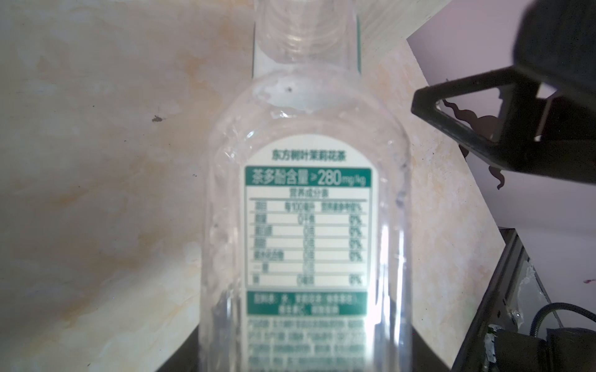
- Could you work out the distance between the spot at x=135, y=351 and the spot at x=66, y=274? (Unit: cm) Return JSON.
- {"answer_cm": 6.8}
- Could you work out the distance between the spot at x=148, y=359 and the spot at x=380, y=47? (Unit: cm) Return JSON.
- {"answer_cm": 37.1}
- Could you work out the distance between the spot at x=500, y=321 and the spot at x=69, y=63? (Unit: cm) Return JSON.
- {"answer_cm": 65.6}
- The spot at x=66, y=274 — depth? (Unit: cm) Return JSON.
- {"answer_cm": 14.0}
- Check if the spot at x=69, y=63 is closer to camera than the spot at x=148, y=359. Return JSON.
- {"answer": false}
- camera to the spot at x=500, y=321 longer than camera to the spot at x=135, y=351? Return JSON.
- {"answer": true}
- From where this photo was taken, how far away is the spot at x=380, y=47? (Unit: cm) Return JSON.
- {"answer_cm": 27.0}
